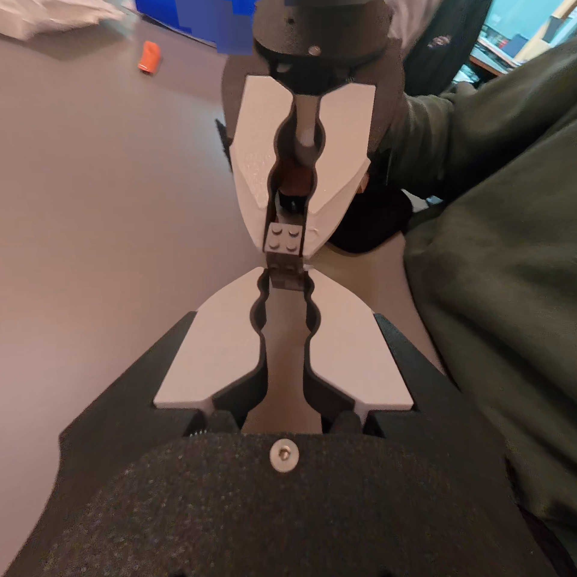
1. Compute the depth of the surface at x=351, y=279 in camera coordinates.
25.9 centimetres
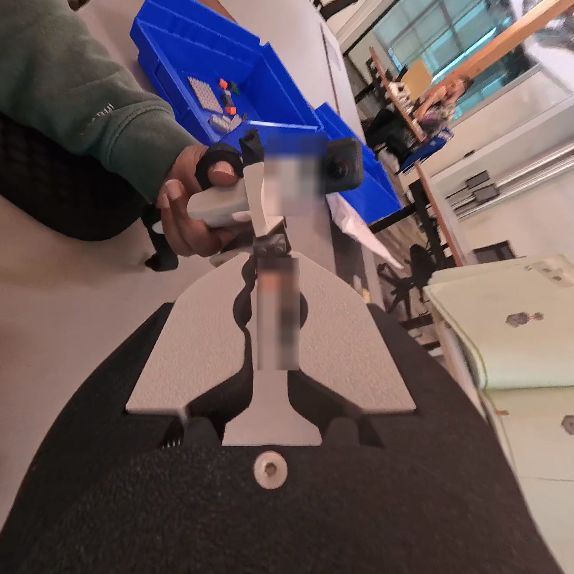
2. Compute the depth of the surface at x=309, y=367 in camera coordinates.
7.4 centimetres
